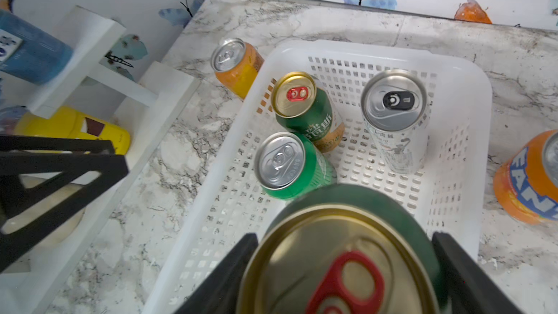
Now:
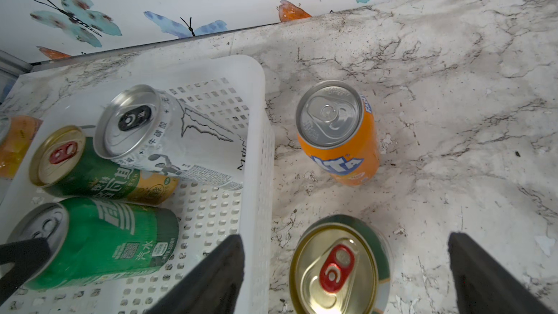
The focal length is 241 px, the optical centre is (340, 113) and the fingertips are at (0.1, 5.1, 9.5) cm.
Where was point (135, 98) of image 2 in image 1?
[397, 80]
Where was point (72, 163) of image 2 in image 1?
[305, 106]
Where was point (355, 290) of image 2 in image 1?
out of view
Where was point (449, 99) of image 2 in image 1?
out of view
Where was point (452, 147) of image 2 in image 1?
out of view
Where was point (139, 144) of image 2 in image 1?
[407, 128]
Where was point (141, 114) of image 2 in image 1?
[406, 99]
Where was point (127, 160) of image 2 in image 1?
[389, 135]
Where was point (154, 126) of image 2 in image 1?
[419, 116]
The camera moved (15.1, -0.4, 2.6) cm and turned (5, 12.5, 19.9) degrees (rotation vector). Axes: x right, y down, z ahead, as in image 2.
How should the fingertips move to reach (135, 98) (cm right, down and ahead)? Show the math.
Same point in image 1: (397, 80)
Lens distortion: small
Corrected for the turn = (397, 80) rotated by (-5, -12.5, -19.9) degrees = (334, 93)
Parallax in x = 334 - 135 = 199 px
Pixels from centre = 334 - 340 = -6 px
Depth = (focal length * move right - pixels from centre * move ahead) / parallax = (241 * 15.1 - (-6) * 2.6) / 199 = (3639.1 - (-15.6)) / 199 = 3654.7 / 199 = 18.4 cm
Right of the camera = (x - centre x) * depth / focal length = (135 - 340) * 18.4 / 241 = -15.7 cm
Down from the camera = (y - centre y) * depth / focal length = (98 - 113) * 18.4 / 241 = -1.1 cm
From the fingertips = (right, down, depth) - fingertips = (-15.7, -1.1, 18.4) - (0.1, 5.1, 9.5) = (-15.8, -6.2, 8.9) cm
If I closed now, would that point be between the fingertips? no
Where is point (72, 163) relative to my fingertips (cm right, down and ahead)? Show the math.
Same point in image 1: (305, 106)
Lens distortion: small
Corrected for the turn = (305, 106) rotated by (-5, -12.5, -19.9) degrees = (253, 149)
Parallax in x = 253 - 72 = 181 px
Pixels from centre = 253 - 340 = -87 px
Depth = (focal length * move right - pixels from centre * move ahead) / parallax = (241 * 15.1 - (-87) * 2.6) / 181 = (3639.1 - (-226.2)) / 181 = 3865.3 / 181 = 21.4 cm
Right of the camera: about -23.9 cm
Down from the camera: about 4.2 cm
From the fingertips = (right, down, depth) - fingertips = (-23.9, 4.2, 21.4) - (0.1, 5.1, 9.5) = (-24.0, -0.9, 11.9) cm
If I closed now, would that point be between the fingertips? no
